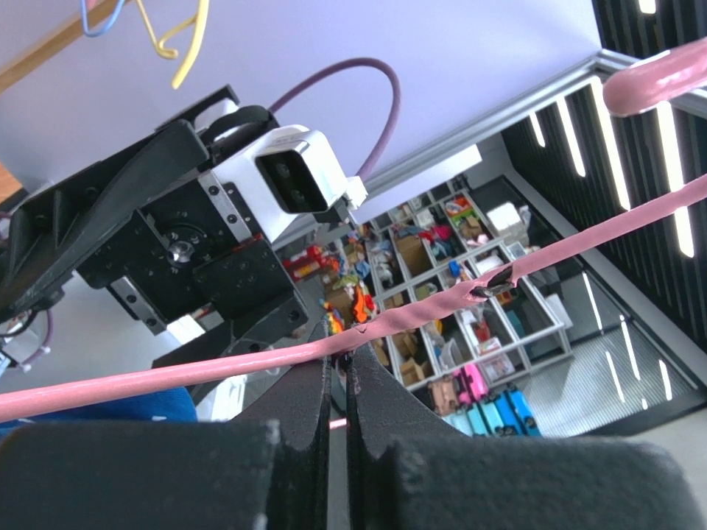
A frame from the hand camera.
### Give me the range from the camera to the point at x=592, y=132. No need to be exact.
401 centimeters

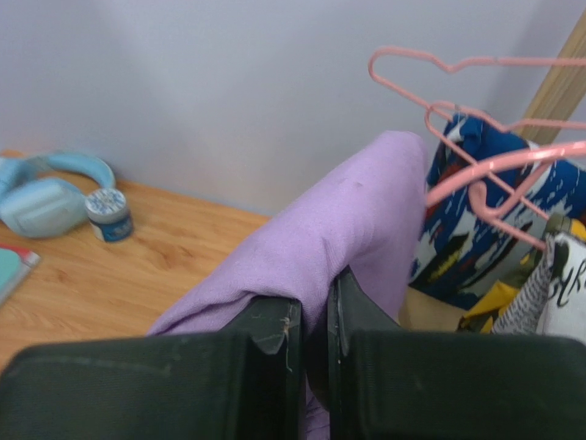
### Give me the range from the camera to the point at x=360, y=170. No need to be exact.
14 centimeters

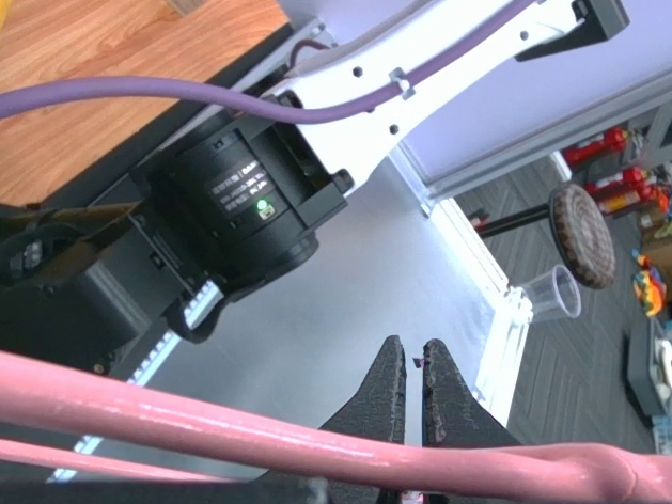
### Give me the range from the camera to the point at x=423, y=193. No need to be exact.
101 centimeters

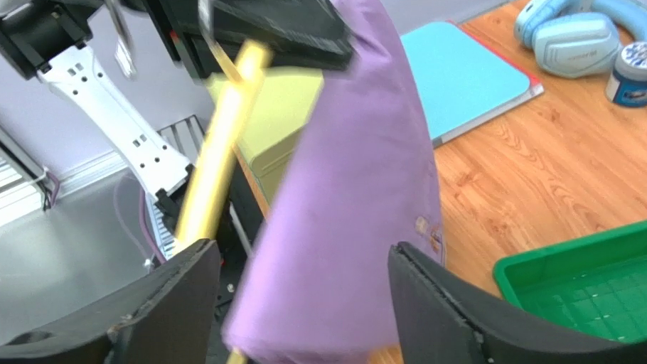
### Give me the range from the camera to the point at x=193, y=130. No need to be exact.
85 centimeters

